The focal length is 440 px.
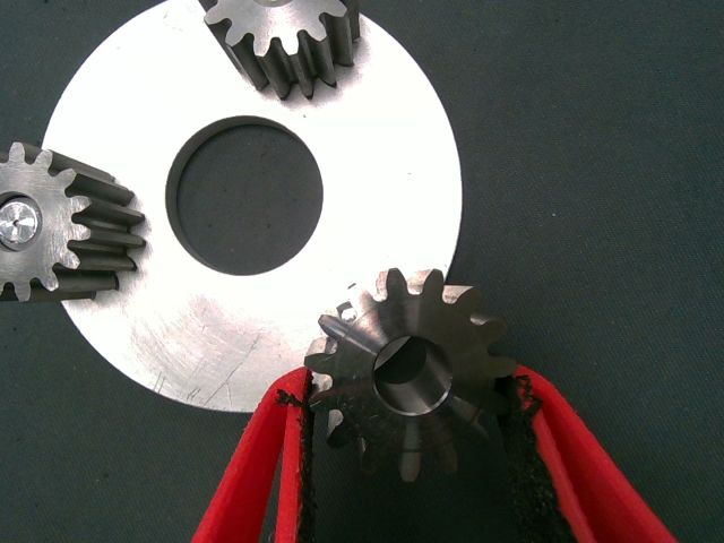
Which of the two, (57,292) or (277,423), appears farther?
(57,292)

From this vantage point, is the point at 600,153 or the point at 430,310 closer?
the point at 430,310

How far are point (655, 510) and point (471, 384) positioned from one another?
112 millimetres

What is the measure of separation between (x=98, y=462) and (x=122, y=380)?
0.029 meters

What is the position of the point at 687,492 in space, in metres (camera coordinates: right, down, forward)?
(0.105, 0.075, 0.142)

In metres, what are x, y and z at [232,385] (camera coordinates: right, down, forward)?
(-0.044, 0.038, 0.139)

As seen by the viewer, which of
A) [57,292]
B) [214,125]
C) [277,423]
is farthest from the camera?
[214,125]

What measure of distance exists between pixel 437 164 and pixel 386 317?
0.072m

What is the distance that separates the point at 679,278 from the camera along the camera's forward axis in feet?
0.474

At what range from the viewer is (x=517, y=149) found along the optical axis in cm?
14.7

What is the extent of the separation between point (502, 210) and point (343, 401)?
9.2 cm

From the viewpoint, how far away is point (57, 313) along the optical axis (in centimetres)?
14.9

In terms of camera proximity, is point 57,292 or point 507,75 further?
point 507,75

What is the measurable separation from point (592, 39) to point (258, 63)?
0.113 meters

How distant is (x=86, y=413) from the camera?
0.483 feet

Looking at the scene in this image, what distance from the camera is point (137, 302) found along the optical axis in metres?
0.141

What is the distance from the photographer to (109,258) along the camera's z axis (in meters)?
0.129

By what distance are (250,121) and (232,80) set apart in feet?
0.045

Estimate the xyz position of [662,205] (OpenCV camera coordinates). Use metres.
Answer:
(0.099, -0.020, 0.145)

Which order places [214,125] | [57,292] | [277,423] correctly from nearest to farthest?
[277,423] < [57,292] < [214,125]

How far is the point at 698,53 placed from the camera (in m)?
0.147

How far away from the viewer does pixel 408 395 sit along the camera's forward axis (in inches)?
3.53

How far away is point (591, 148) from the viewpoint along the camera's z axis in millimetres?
147
